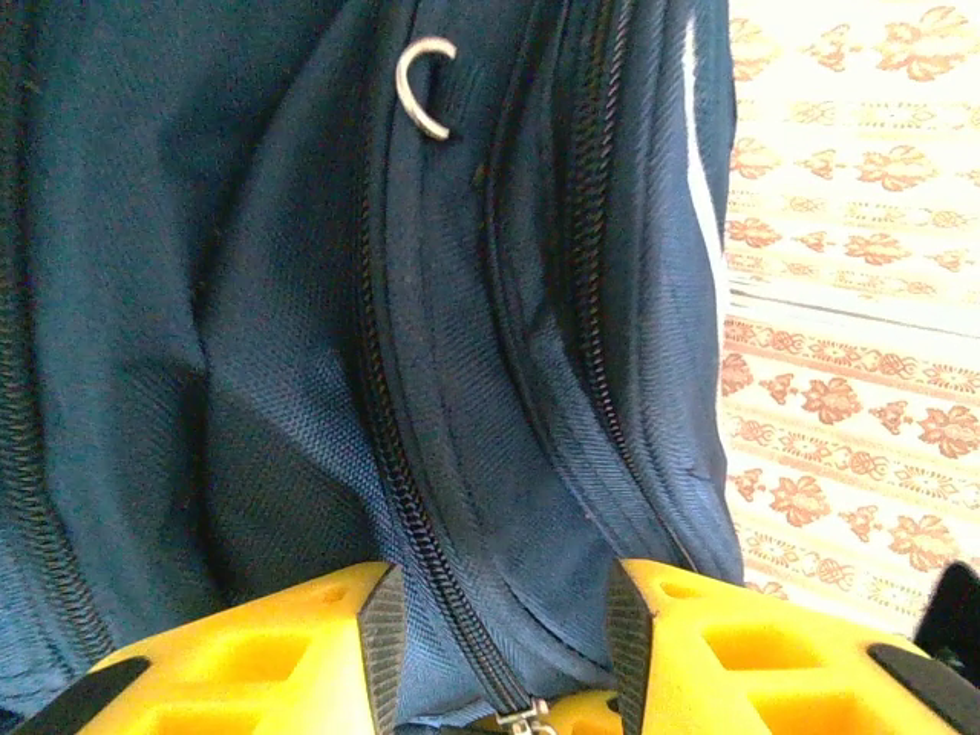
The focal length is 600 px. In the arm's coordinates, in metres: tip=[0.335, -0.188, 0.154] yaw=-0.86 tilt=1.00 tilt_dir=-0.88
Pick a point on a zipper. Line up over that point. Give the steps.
Zipper: at (49, 552)
Going straight down, the gripper lands at: (438, 554)
Offset right in the picture ≈ -0.036 m
Offset up in the picture ≈ 0.004 m
Picture right, in the arm's axes = (cos(yaw), sin(yaw)) = (cos(-0.86), sin(-0.86)) = (0.652, -0.758)
Picture up, in the arm's axes = (-sin(yaw), cos(yaw)) = (0.758, 0.652)
Move = offset right * picture right + offset up * picture up = -0.036 * (0.652, -0.758) + 0.004 * (0.758, 0.652) = (-0.020, 0.030) m
Target = tip + move = (0.335, -0.188) + (-0.020, 0.030) = (0.315, -0.158) m
Distance to move = sqrt((-0.020)^2 + 0.030^2) = 0.036 m
Lined up before moving (within 0.02 m)? 0.036 >= 0.02, so no
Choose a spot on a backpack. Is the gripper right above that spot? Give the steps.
Backpack: at (317, 337)
Going straight down, the gripper lands at: (438, 554)
Offset right in the picture ≈ 0.001 m
Offset up in the picture ≈ 0.033 m
Picture right, in the arm's axes = (cos(yaw), sin(yaw)) = (cos(-0.86), sin(-0.86)) = (0.652, -0.758)
Picture up, in the arm's axes = (-sin(yaw), cos(yaw)) = (0.758, 0.652)
Move = offset right * picture right + offset up * picture up = 0.001 * (0.652, -0.758) + 0.033 * (0.758, 0.652) = (0.026, 0.021) m
Target = tip + move = (0.335, -0.188) + (0.026, 0.021) = (0.361, -0.167) m
Distance to move = sqrt(0.026^2 + 0.021^2) = 0.033 m
Lined up (within 0.02 m)? 0.033 >= 0.02, so no
